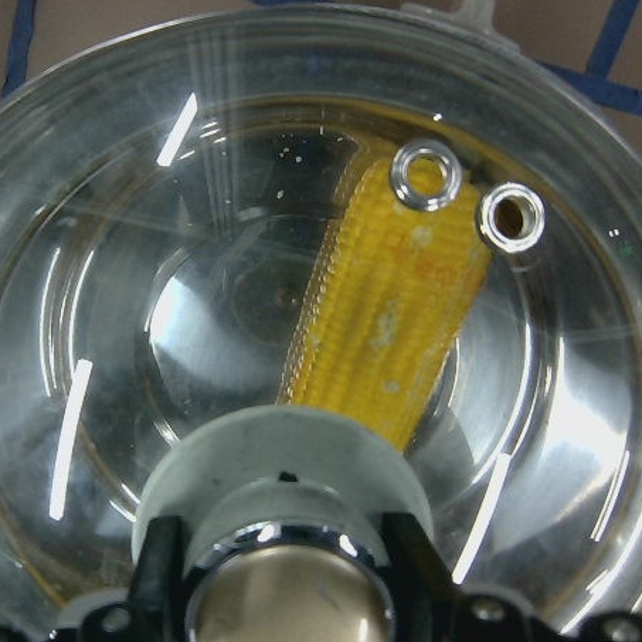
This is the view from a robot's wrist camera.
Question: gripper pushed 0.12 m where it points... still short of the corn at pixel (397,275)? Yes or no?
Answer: No.

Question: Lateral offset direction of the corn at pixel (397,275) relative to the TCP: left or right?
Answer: Right.

